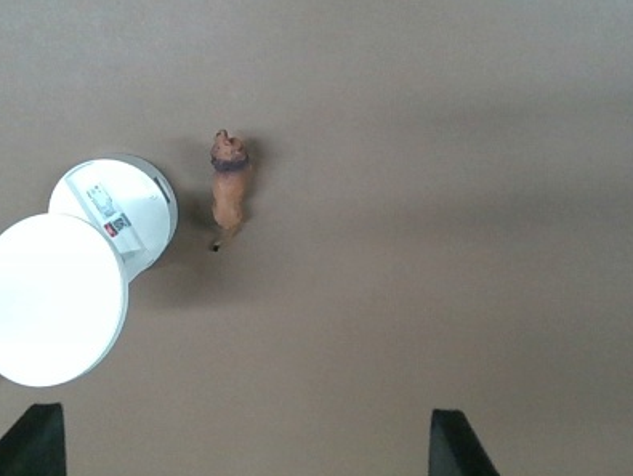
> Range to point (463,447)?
That's 5.2 in.
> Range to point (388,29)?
That's 22.5 in.
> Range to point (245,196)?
That's 24.2 in.
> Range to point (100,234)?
That's 16.3 in.
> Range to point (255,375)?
That's 26.4 in.
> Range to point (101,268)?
That's 16.3 in.
